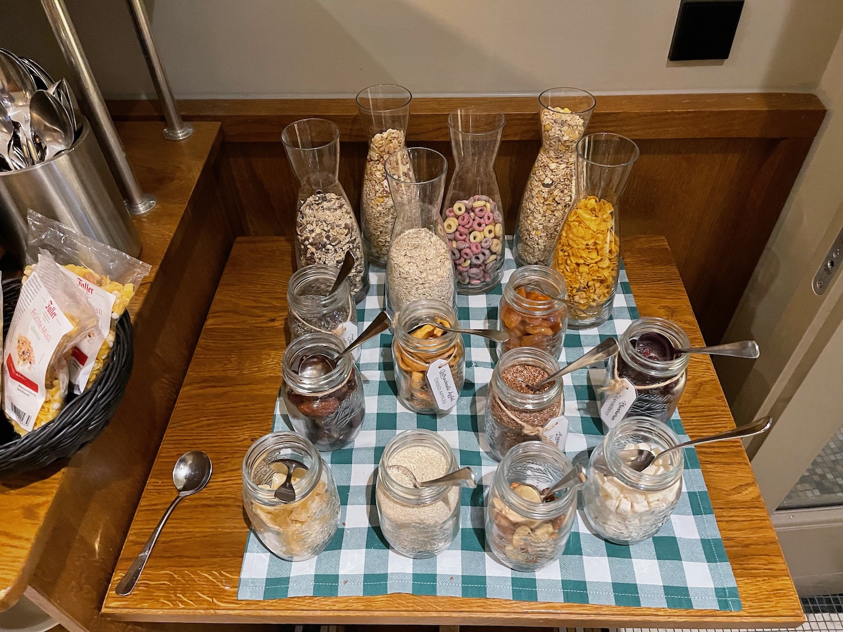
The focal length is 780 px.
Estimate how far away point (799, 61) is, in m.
0.98
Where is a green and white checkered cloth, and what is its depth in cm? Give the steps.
Pixel: (467, 558)
Endpoints: (275, 430), (716, 527)
Apparent size = √((716 - 275)² + (527 - 430)²) = 452 px
Actual size ≈ 45.0 cm
Depth = focal length · actual size / apparent size = 780 · 45.0 / 452 = 77.7 cm
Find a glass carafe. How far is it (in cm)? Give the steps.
Pixel: (594, 227)
Endpoints: (581, 328), (606, 133)
Apparent size = √((606 - 581)² + (328 - 133)²) = 197 px
Actual size ≈ 23.3 cm
Depth = focal length · actual size / apparent size = 780 · 23.3 / 197 = 92.3 cm
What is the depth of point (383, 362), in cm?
95.2
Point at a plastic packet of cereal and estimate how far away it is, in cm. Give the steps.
Pixel: (95, 283)
Endpoints: (73, 231), (99, 374)
Apparent size = √((99 - 73)² + (374 - 231)²) = 145 px
Actual size ≈ 13.6 cm
Depth = focal length · actual size / apparent size = 780 · 13.6 / 145 = 73.2 cm
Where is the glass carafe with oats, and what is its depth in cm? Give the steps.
Pixel: (382, 146)
Endpoints: (374, 262), (385, 83)
Apparent size = √((385 - 374)² + (262 - 83)²) = 179 px
Actual size ≈ 22.1 cm
Depth = focal length · actual size / apparent size = 780 · 22.1 / 179 = 96.3 cm
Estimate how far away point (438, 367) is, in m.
0.83
